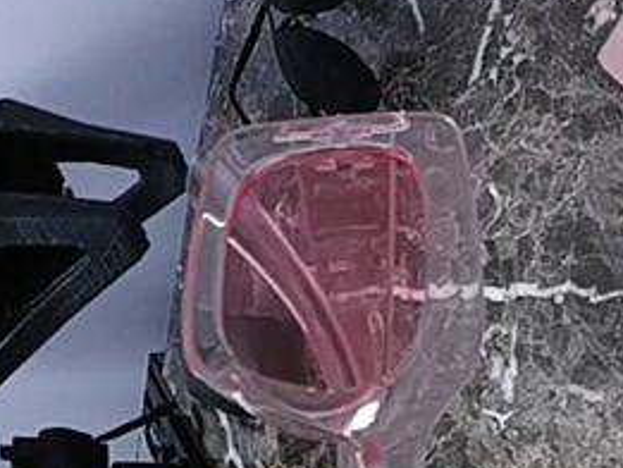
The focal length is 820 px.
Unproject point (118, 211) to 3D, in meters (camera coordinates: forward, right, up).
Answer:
(0.224, -0.054, 0.007)

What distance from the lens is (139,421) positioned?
29.34 inches

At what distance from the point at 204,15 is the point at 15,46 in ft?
0.580

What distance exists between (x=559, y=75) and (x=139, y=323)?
0.594 metres

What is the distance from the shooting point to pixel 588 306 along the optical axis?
0.258 m

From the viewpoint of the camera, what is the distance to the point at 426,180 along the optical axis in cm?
13.5

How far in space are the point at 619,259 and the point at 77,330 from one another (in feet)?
2.076

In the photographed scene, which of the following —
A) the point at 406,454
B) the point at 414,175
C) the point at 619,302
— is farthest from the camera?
the point at 619,302

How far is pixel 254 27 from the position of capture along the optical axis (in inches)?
24.22

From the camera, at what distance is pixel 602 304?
25.1 cm

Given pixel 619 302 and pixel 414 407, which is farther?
pixel 619 302

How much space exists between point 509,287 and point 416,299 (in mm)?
189

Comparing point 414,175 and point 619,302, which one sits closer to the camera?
point 414,175

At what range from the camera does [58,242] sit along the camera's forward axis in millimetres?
223

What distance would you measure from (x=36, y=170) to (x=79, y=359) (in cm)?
56.4

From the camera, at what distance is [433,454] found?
0.329 metres

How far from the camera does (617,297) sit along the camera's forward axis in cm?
24.5

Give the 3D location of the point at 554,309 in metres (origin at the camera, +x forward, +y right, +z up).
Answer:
(0.272, 0.084, -0.025)

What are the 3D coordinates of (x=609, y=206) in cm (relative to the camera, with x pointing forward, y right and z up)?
(25.3, 9.6, 1.0)

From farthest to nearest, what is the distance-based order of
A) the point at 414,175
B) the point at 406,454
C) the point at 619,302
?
the point at 619,302 → the point at 414,175 → the point at 406,454

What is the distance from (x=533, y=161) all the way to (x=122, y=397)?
2.038ft

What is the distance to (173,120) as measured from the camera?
760 millimetres
